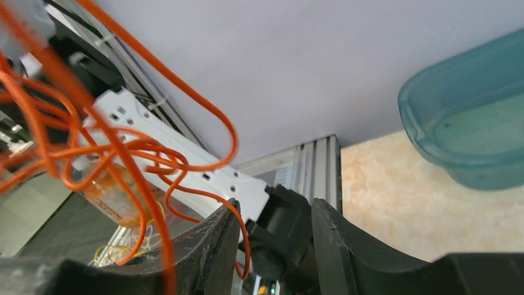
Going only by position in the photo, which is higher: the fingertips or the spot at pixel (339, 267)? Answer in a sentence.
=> The fingertips are higher in the photo.
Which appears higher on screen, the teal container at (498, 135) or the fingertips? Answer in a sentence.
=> In the image, the teal container at (498, 135) appears higher than the fingertips.
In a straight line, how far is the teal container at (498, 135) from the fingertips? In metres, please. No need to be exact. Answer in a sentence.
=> The teal container at (498, 135) sits 0.43 metres from the gripper's fingertips.
